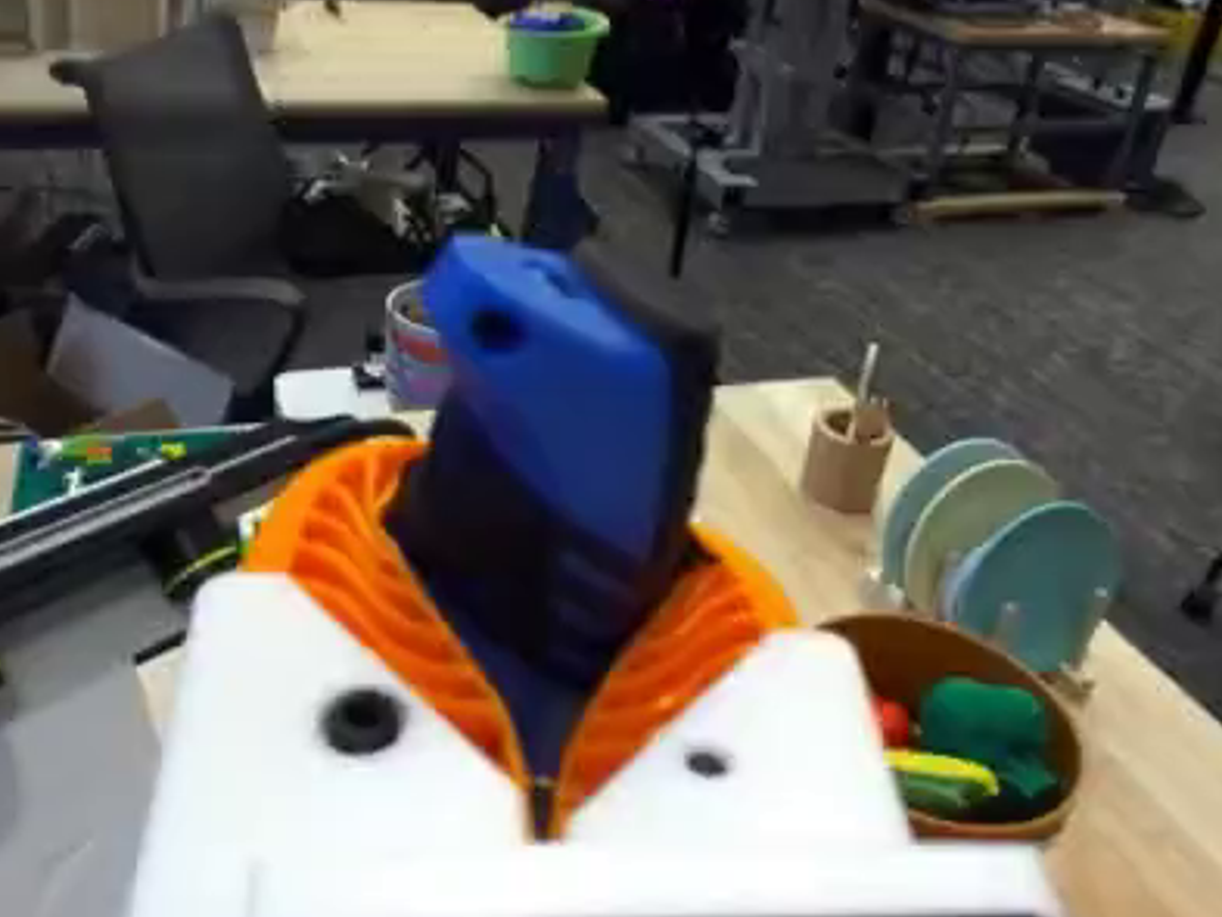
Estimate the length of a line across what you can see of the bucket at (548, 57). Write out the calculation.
True size ~ 17.3 cm
Opposite edges: (508, 46), (595, 46)
Size in pixels = 595 - 508 = 87 px
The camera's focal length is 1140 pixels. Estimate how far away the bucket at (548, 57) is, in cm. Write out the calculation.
Distance = focal length * true size / size in pixels = 1140 * 17.3 / 87 = 226.7 cm
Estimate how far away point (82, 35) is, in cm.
218.5
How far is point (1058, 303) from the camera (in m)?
3.780
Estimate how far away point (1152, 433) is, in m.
3.015
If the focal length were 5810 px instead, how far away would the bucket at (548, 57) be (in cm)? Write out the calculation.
Distance = focal length * true size / size in pixels = 5810 * 17.3 / 87 = 1155.3 cm
